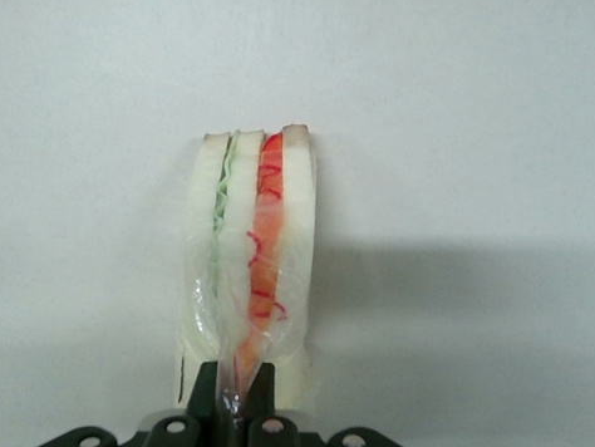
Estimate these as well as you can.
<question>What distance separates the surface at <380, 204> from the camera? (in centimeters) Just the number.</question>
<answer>22.7</answer>
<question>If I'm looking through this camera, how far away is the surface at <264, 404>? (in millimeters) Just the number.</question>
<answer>130</answer>
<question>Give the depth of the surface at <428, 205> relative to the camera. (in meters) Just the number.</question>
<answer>0.227</answer>
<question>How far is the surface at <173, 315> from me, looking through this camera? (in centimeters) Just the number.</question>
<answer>23.4</answer>
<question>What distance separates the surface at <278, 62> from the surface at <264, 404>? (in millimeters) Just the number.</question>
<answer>150</answer>
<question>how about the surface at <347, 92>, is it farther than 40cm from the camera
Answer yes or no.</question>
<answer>No.</answer>
